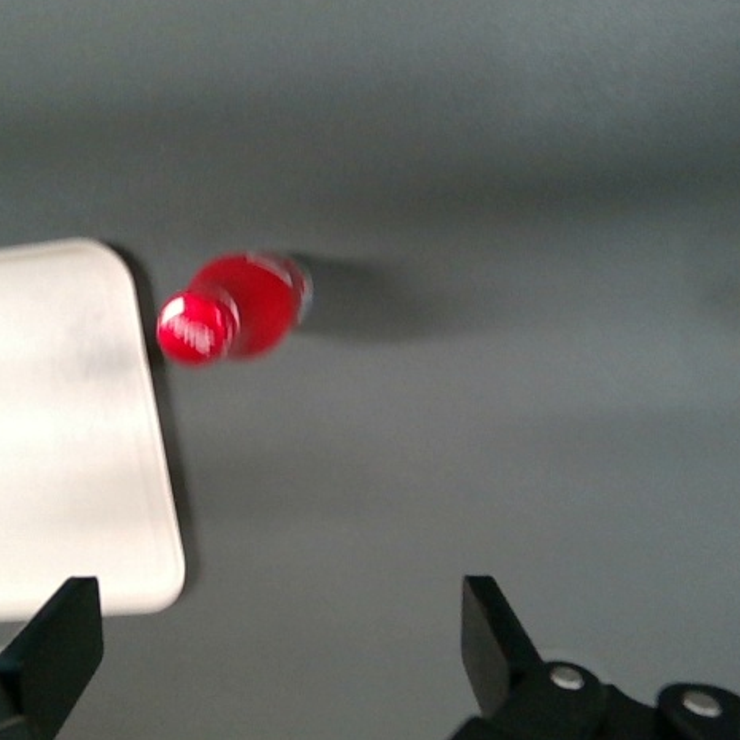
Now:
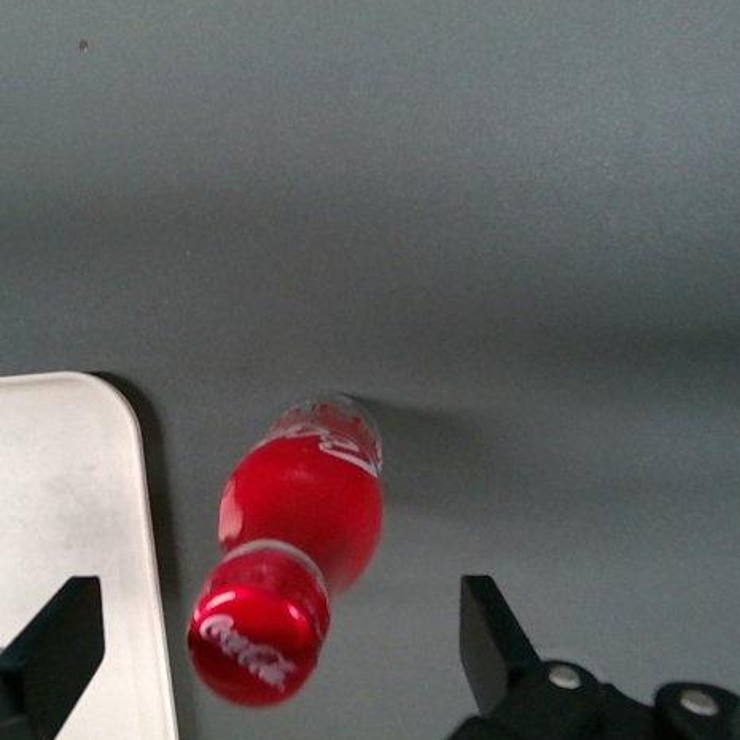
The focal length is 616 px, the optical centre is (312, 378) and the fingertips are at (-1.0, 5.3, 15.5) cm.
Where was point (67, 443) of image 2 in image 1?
[80, 297]
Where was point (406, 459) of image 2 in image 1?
[331, 298]
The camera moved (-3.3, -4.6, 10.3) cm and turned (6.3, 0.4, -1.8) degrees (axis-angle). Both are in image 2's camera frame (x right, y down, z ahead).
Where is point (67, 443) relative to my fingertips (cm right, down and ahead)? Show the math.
Match in image 1: (80, 297)
Lens distortion: small
With the camera's turn undone = (80, 297) rotated by (-6.3, -0.4, 1.8) degrees = (79, 358)
Parallax in y = 358 - 443 = -85 px
Pixels from centre = 358 - 378 = -20 px
Depth = (focal length * move down - pixels from centre * move ahead) / parallax = (616 * (-4.6) - (-20) * 10.3) / (-85) = (-2833.6 - (-206)) / (-85) = -2627.6 / (-85) = 30.9 cm
Right of the camera = (x - centre x) * depth / focal length = (67 - 312) * 30.9 / 616 = -12.3 cm
Down from the camera = (y - centre y) * depth / focal length = (443 - 378) * 30.9 / 616 = 3.3 cm
From the fingertips = (right, down, depth) - fingertips = (-12.3, 3.3, 30.9) - (-1.0, 5.3, 15.5) = (-11.3, -2.0, 15.4) cm
Between the fingers? no
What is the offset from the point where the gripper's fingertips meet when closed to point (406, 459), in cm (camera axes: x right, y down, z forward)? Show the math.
Match in image 1: (331, 298)
Lens distortion: small
With the camera's turn undone = (331, 298) rotated by (-6.3, -0.4, 1.8) degrees = (328, 367)
Parallax in y = 367 - 459 = -92 px
Pixels from centre = 367 - 378 = -11 px
Depth = (focal length * move down - pixels from centre * move ahead) / parallax = (616 * (-4.6) - (-11) * 10.3) / (-92) = (-2833.6 - (-113.3)) / (-92) = -2720.3 / (-92) = 29.6 cm
Right of the camera = (x - centre x) * depth / focal length = (406 - 312) * 29.6 / 616 = 4.5 cm
Down from the camera = (y - centre y) * depth / focal length = (459 - 378) * 29.6 / 616 = 3.9 cm
From the fingertips = (right, down, depth) - fingertips = (4.5, 3.9, 29.6) - (-1.0, 5.3, 15.5) = (5.5, -1.4, 14.1) cm
Between the fingers? no
